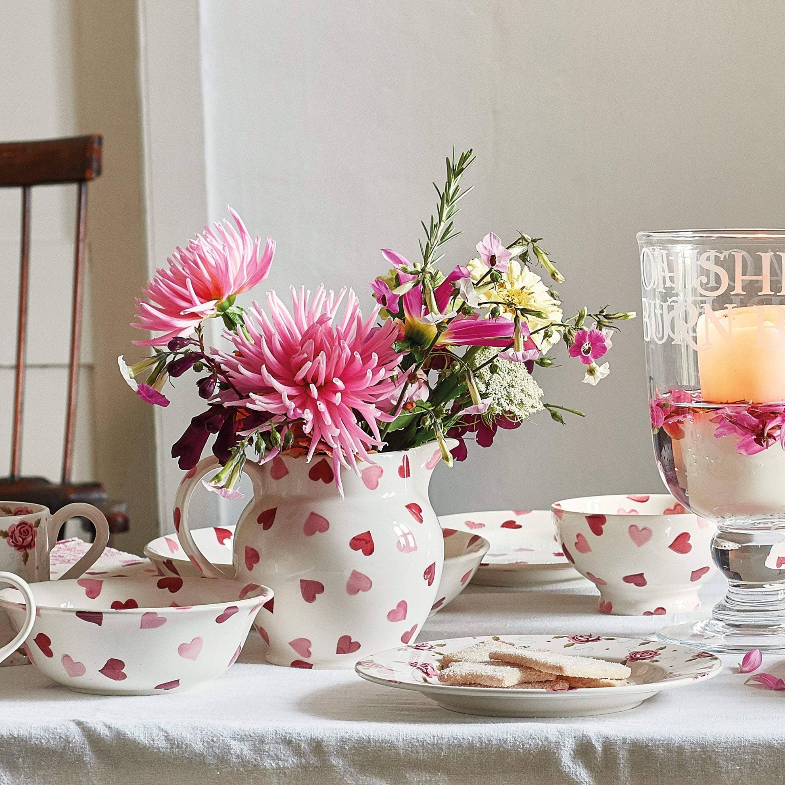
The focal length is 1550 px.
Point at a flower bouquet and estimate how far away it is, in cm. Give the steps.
Location: (354, 358)
Edge pixels: (122, 370), (633, 315)
Apparent size = sqrt((633 - 122)**2 + (370 - 315)**2) = 514 px
Real size ~ 32.6 cm
Distance = focal length * real size / apparent size = 1550 * 32.6 / 514 = 98.3 cm
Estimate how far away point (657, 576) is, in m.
1.120
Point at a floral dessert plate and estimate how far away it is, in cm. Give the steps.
Location: (521, 701)
Edge pixels: (361, 676), (719, 669)
Apparent size = sqrt((719 - 361)**2 + (676 - 669)**2) = 358 px
Real size ~ 21.2 cm
Distance = focal length * real size / apparent size = 1550 * 21.2 / 358 = 91.8 cm
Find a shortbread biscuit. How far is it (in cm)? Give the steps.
Location: (559, 663)
Edge pixels: (488, 652), (629, 673)
Apparent size = sqrt((629 - 488)**2 + (673 - 652)**2) = 143 px
Real size ~ 8.4 cm
Distance = focal length * real size / apparent size = 1550 * 8.4 / 143 = 91.0 cm
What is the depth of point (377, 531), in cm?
99.3
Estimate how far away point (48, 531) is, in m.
1.076
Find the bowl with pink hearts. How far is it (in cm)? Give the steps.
Location: (637, 550)
Edge pixels: (551, 512), (705, 580)
Apparent size = sqrt((705 - 551)**2 + (580 - 512)**2) = 168 px
Real size ~ 12.2 cm
Distance = focal length * real size / apparent size = 1550 * 12.2 / 168 = 112.6 cm
